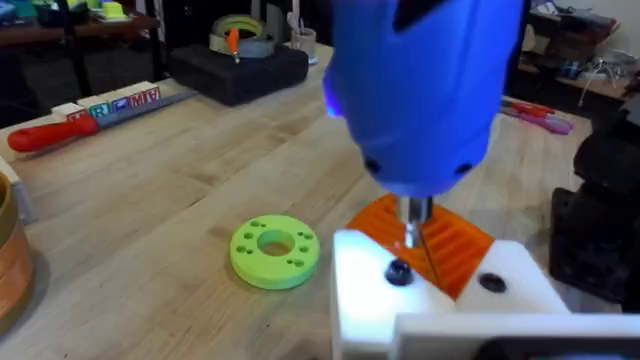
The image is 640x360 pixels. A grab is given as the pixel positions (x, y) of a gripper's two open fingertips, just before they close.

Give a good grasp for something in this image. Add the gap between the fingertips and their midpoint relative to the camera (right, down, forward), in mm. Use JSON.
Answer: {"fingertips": [[276, 254], [327, 257]], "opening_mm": 53, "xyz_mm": [-16, 75, 374]}

